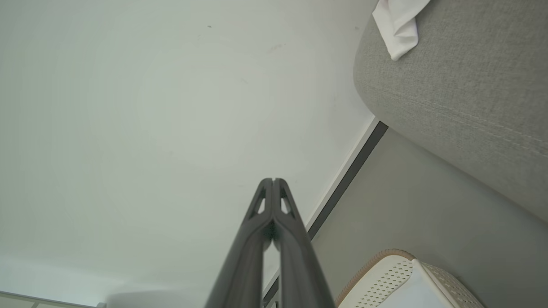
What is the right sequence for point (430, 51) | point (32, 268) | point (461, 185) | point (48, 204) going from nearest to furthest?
point (430, 51), point (461, 185), point (48, 204), point (32, 268)

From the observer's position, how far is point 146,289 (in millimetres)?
916

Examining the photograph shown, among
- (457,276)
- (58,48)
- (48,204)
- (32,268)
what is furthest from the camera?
(32,268)

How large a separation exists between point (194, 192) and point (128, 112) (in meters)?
0.300

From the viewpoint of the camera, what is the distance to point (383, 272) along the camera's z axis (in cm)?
43.1

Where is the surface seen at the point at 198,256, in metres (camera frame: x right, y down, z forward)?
(-0.307, 0.412, 0.864)

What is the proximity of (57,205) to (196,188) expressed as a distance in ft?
1.490

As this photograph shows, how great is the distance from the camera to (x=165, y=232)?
792mm

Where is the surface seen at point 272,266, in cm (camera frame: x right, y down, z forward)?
(-0.6, 46.6, 88.2)

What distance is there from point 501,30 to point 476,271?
428 millimetres

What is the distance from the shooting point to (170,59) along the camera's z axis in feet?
1.830

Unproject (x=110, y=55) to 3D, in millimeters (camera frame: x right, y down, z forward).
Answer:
(-391, -236, 537)

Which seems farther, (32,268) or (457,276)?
(32,268)

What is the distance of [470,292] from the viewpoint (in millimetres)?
365

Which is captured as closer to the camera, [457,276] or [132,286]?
[457,276]

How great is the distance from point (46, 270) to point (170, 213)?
59.4cm

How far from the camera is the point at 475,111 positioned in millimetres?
177

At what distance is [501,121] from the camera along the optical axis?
15.7 centimetres

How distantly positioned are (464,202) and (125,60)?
0.826m

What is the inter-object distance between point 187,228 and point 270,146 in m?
0.439

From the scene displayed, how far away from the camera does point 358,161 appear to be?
29.24 inches

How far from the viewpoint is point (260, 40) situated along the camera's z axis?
562mm

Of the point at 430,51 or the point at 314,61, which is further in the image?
the point at 314,61
